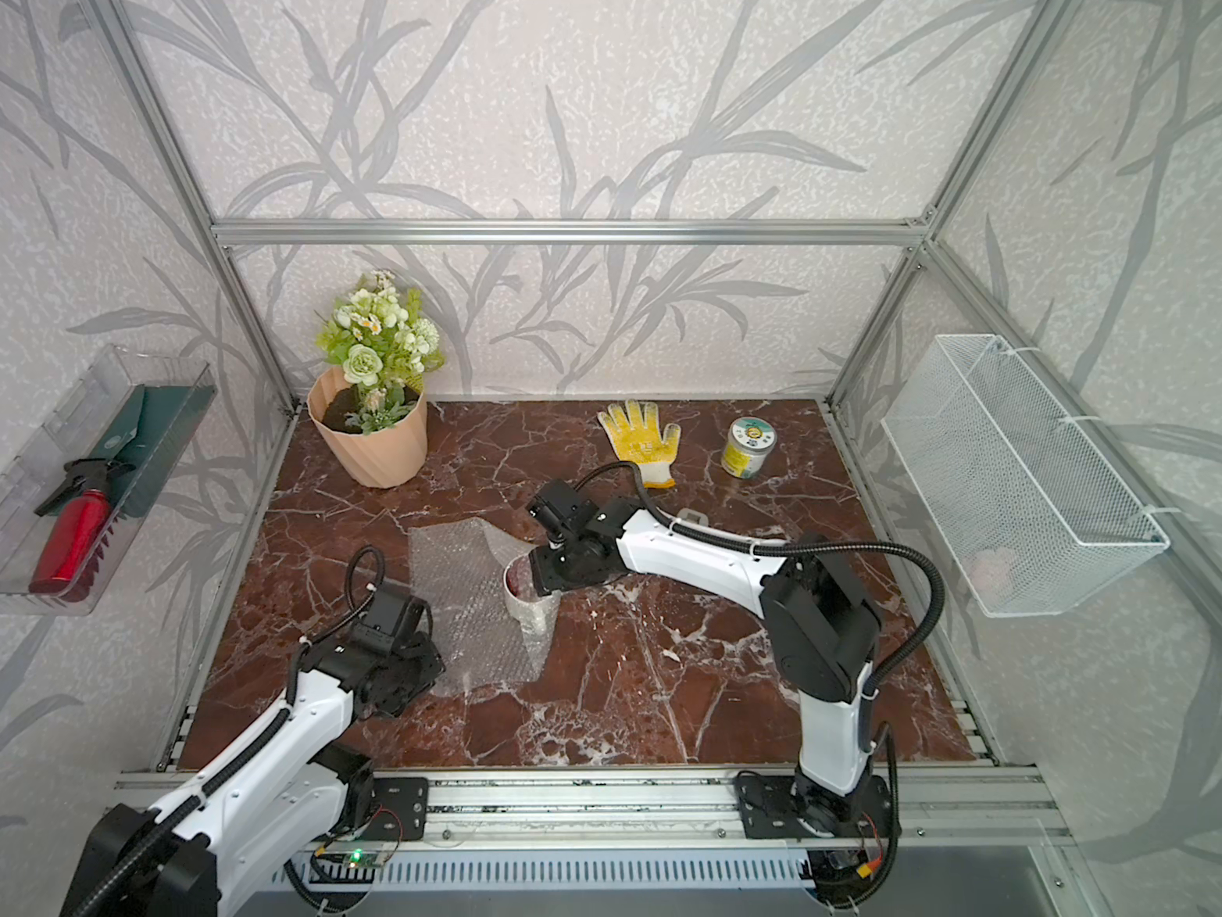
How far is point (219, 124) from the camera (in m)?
0.847
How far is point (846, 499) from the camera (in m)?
1.071
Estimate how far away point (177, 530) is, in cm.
91.0
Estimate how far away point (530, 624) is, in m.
0.850
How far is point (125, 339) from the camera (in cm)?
79.5
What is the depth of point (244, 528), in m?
1.087
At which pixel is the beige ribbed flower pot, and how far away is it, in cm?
(390, 459), 98.3 cm
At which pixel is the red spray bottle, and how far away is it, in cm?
(63, 565), 57.3 cm
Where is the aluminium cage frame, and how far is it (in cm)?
(229, 236), 94.9 cm
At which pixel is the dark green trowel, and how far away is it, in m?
(144, 434), 0.746 m
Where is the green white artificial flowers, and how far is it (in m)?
(377, 332), 0.917 m
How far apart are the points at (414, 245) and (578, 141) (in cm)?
32.9
